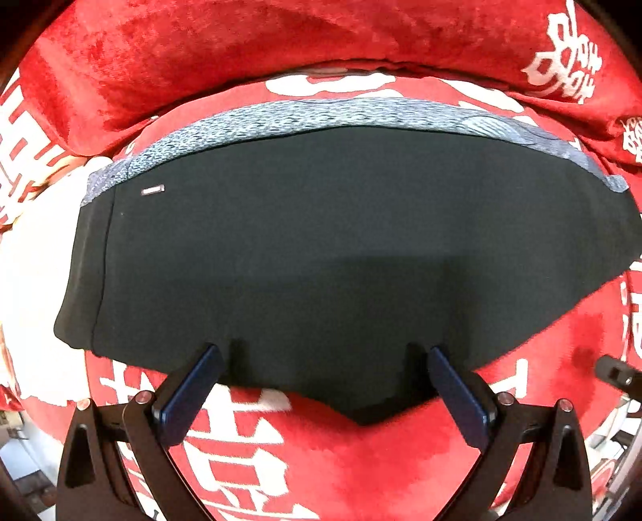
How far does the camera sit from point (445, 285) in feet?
0.438

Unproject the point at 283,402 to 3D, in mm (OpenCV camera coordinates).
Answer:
(-25, 83, 140)

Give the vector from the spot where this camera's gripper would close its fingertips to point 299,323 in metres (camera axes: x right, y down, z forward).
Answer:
(-0.013, -0.006, 0.005)

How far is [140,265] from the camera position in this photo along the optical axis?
15.3 cm

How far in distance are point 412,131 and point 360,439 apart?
0.707 feet

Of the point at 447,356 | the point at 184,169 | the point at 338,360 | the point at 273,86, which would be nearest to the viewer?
the point at 447,356

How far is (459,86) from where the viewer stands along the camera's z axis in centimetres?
18.8

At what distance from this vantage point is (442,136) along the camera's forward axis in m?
0.149

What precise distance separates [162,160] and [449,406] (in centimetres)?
24.2

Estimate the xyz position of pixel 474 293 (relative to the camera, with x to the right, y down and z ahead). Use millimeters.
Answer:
(94, 13, 131)

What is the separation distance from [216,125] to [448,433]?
0.280 metres

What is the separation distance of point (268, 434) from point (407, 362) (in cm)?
10.2

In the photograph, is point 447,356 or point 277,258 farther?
point 277,258

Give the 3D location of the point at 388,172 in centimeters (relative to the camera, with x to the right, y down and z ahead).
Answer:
(4.4, -6.7, 15.2)

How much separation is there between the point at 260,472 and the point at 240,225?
0.582 feet

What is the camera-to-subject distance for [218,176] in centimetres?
16.0

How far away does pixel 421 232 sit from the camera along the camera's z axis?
0.142 meters

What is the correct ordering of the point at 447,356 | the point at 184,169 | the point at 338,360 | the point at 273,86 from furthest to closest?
the point at 273,86
the point at 184,169
the point at 338,360
the point at 447,356

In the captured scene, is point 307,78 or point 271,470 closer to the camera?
point 271,470

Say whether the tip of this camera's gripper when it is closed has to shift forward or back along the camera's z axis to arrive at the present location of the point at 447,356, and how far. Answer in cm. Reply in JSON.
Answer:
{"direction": "back", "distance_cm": 3.6}

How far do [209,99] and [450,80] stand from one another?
274 mm

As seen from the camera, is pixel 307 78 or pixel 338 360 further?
pixel 307 78

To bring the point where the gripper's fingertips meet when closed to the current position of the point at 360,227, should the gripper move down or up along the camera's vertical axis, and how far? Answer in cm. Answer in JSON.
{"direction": "up", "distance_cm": 6.2}

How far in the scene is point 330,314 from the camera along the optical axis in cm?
13.6

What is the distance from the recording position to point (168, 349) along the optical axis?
0.138 metres

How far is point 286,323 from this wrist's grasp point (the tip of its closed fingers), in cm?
2.2

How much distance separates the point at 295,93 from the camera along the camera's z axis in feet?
0.640
